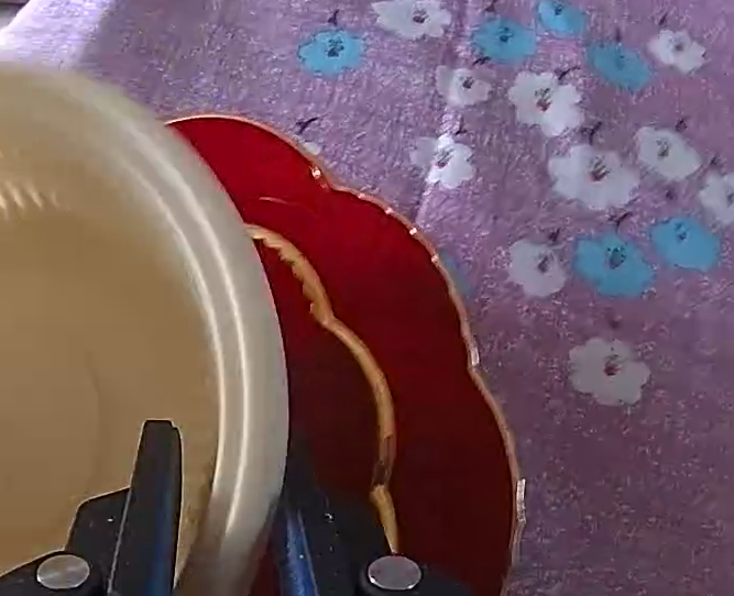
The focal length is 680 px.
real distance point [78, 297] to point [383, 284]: 7 cm.
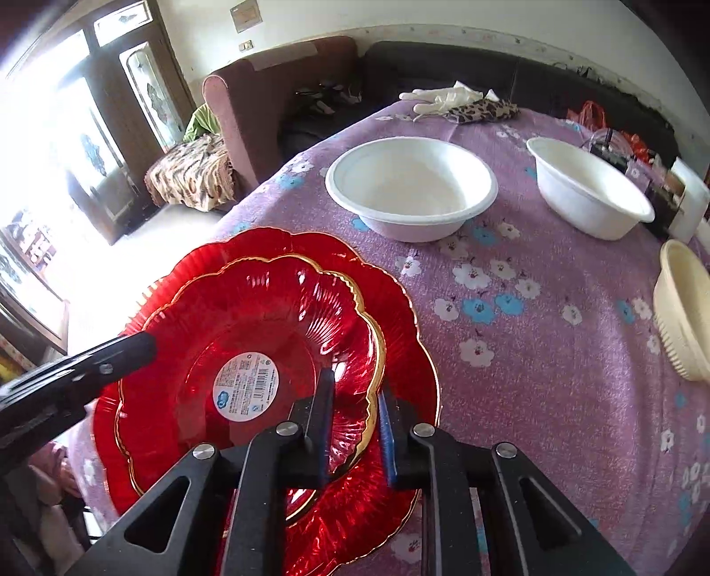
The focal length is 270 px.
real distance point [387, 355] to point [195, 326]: 13 cm.
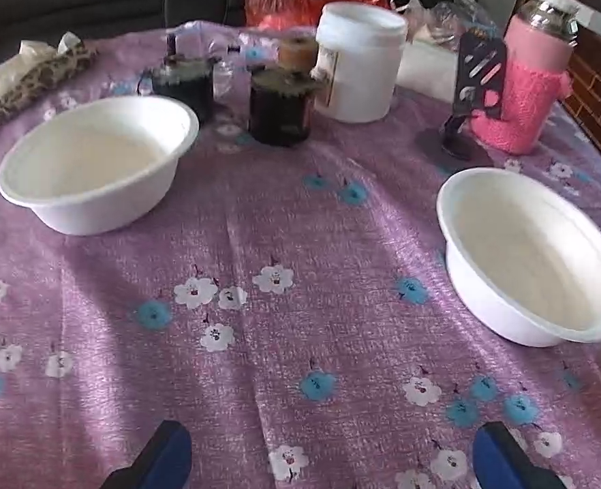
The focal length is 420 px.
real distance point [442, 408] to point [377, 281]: 9 cm.
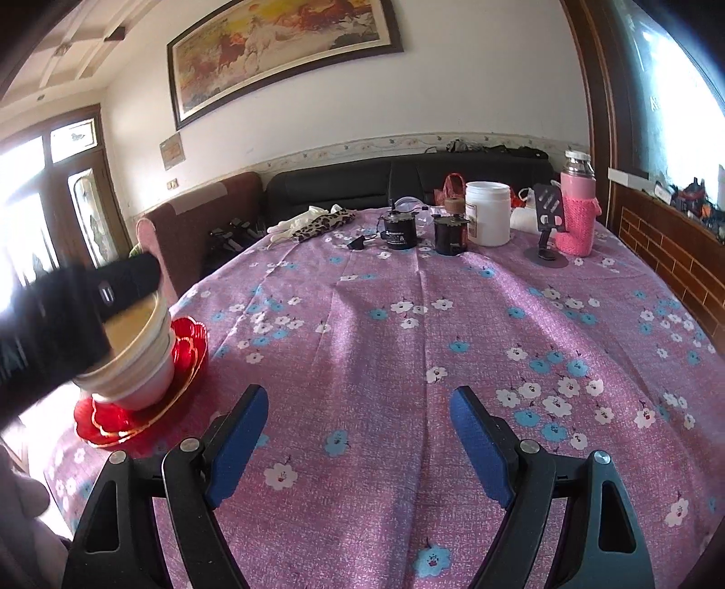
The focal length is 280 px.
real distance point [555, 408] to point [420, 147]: 172 cm.
